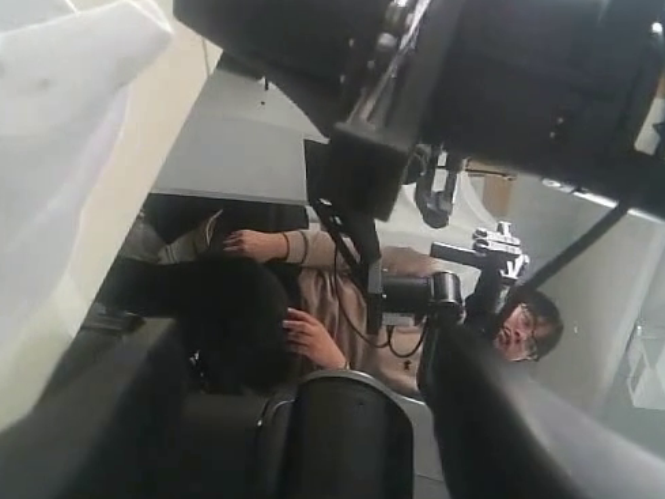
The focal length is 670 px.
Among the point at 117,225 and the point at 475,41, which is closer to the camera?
the point at 475,41

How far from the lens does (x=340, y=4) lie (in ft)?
0.625

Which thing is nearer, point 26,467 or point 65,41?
point 26,467

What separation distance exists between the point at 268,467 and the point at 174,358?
0.245 m

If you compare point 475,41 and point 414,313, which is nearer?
point 475,41

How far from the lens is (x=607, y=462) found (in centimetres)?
7.5

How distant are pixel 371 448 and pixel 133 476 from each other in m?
0.264

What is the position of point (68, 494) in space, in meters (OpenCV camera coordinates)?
(-0.025, 0.023, 0.064)

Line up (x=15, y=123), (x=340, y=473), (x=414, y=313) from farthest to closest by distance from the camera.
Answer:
1. (x=414, y=313)
2. (x=340, y=473)
3. (x=15, y=123)

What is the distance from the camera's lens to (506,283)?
123.7 centimetres

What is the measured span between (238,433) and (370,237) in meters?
0.965

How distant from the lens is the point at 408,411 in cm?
36.0

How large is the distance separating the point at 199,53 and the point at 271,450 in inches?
14.18

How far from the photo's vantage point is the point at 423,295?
48.15 inches

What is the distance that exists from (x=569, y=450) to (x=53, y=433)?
58 mm

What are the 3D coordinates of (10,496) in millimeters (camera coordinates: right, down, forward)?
(-29, 22, 61)

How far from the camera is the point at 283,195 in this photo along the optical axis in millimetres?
1300

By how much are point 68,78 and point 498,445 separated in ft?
0.463

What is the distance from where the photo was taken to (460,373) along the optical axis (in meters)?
0.107

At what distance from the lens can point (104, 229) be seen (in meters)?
0.407

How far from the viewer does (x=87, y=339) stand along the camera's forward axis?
37.5 cm

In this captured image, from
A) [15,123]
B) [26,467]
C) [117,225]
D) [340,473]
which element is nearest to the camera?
[26,467]

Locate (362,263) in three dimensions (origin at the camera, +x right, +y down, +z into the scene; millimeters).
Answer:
(58, 26, 1301)
